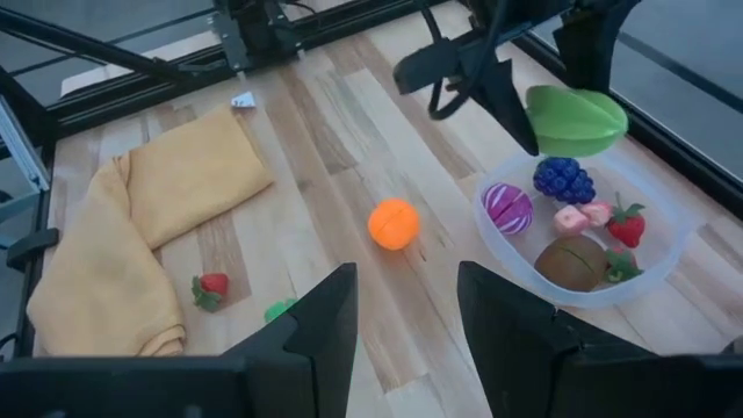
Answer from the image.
Which way, leftward or rightward in the camera's view, must the strawberry at (210, 286) be slid to knock into the smooth orange toy fruit at (392, 225)?
Answer: rightward
Which edge should a side-to-side scan start from, right or left, if the strawberry at (210, 286) is meant to come after the smooth orange toy fruit at (392, 225)?
Answer: right
